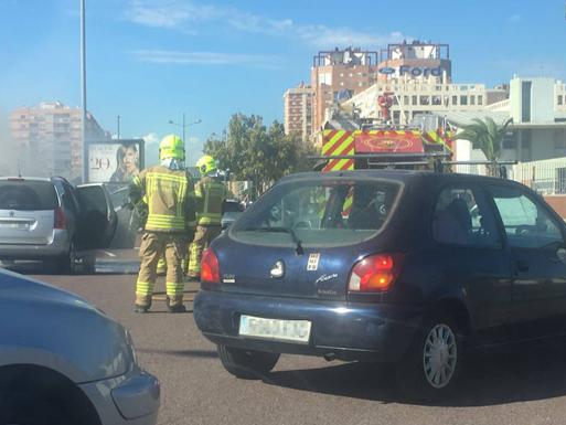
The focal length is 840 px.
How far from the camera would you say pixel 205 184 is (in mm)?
12057

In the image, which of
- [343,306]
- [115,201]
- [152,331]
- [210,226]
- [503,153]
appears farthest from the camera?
[503,153]

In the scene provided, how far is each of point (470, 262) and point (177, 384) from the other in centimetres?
233

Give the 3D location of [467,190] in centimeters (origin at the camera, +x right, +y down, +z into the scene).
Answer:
(138, -17, 625)

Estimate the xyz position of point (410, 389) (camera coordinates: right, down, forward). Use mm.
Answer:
(851, 1174, 5555)

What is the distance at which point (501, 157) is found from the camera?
154ft

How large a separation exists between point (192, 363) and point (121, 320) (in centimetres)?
231

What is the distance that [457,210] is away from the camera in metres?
6.08

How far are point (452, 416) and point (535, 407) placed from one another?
65 centimetres

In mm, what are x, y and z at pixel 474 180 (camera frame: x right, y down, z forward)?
(1467, -245, 6382)

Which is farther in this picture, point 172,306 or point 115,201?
point 115,201

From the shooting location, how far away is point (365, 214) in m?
5.84

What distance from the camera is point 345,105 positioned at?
2035 centimetres

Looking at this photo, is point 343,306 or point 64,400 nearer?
point 64,400

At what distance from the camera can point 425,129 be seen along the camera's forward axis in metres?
14.6

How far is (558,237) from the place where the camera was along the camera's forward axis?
22.4ft

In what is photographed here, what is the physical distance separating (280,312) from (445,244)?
123 centimetres

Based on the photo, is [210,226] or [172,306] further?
[210,226]

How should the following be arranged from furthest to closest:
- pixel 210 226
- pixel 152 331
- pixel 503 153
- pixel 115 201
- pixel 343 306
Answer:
pixel 503 153 → pixel 115 201 → pixel 210 226 → pixel 152 331 → pixel 343 306

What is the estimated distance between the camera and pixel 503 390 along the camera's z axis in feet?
20.2

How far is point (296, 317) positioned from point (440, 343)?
3.33ft

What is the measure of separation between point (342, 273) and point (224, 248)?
107 centimetres

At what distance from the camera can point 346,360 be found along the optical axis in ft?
17.9
